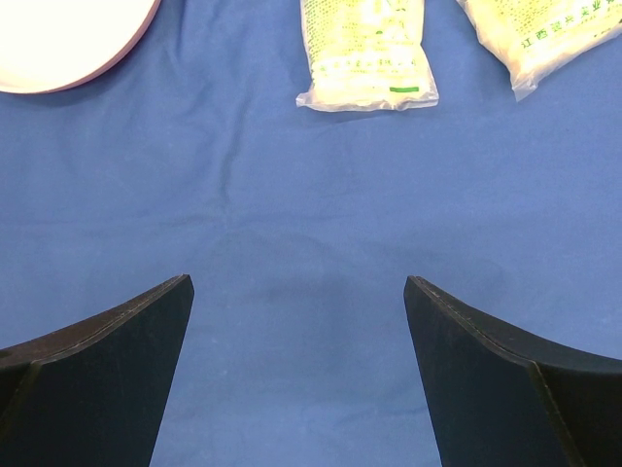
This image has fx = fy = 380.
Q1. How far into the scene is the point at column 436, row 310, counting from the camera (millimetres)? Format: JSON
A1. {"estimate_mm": 113}

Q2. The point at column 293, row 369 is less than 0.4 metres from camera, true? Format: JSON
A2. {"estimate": true}

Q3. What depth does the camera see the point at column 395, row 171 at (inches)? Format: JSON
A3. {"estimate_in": 9.8}

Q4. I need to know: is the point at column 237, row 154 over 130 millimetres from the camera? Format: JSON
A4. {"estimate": true}

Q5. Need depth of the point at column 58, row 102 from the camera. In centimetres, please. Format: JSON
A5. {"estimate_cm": 28.3}

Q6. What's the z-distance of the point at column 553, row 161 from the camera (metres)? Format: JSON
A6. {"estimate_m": 0.238}

